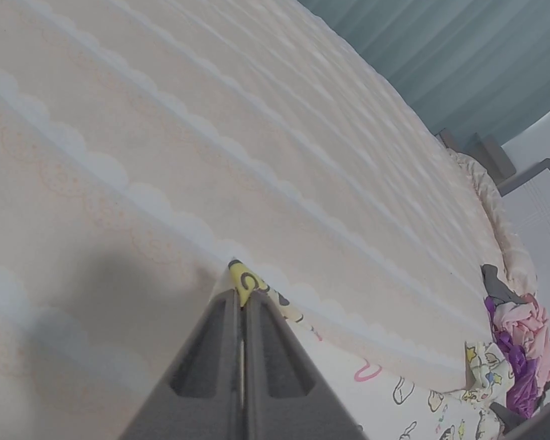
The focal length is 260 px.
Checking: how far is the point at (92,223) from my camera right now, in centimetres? 10.6 centimetres
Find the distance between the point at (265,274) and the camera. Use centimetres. 16.1 centimetres
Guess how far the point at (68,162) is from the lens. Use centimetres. 10.5 centimetres
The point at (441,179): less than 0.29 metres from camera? no
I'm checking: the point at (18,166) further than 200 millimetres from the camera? no
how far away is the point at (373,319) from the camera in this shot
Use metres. 0.213 metres
